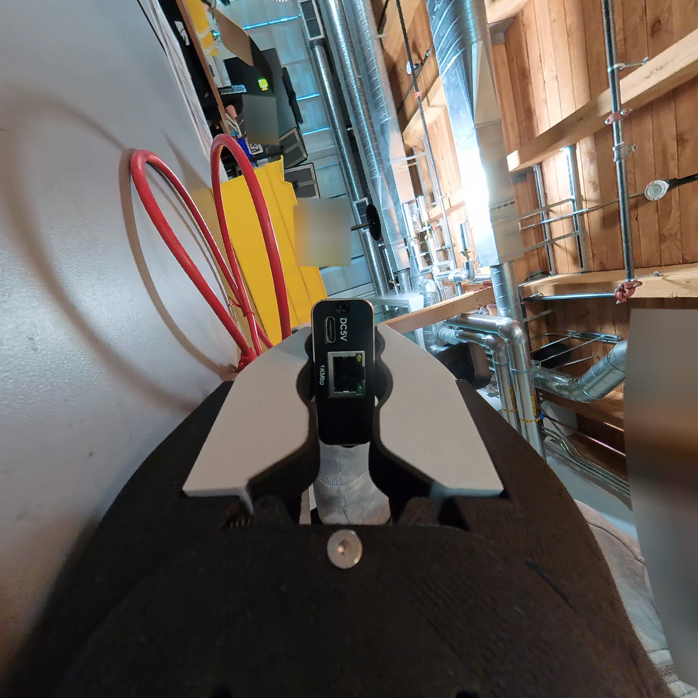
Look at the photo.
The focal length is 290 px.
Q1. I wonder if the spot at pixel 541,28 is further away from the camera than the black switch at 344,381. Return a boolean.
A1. True

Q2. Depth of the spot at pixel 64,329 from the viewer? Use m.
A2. I'd estimate 0.08 m.

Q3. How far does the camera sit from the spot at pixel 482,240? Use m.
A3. Somewhere near 2.77 m.

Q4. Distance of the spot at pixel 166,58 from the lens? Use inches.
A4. The camera is 16 in from the spot at pixel 166,58.

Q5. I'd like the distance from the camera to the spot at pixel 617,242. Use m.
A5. Depth: 2.46 m.

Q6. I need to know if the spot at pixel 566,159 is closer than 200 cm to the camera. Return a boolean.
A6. False

